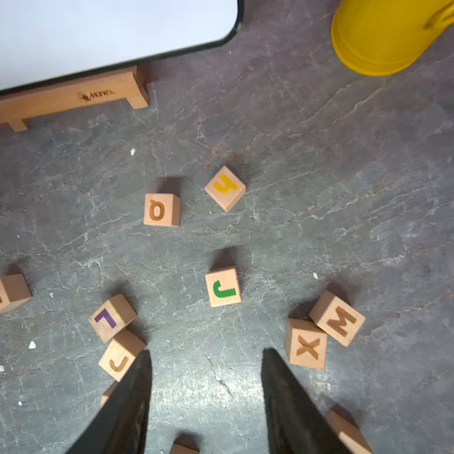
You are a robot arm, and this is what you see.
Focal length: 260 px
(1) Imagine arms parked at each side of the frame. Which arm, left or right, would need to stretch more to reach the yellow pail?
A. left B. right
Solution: A
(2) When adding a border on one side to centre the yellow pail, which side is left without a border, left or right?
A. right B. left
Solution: B
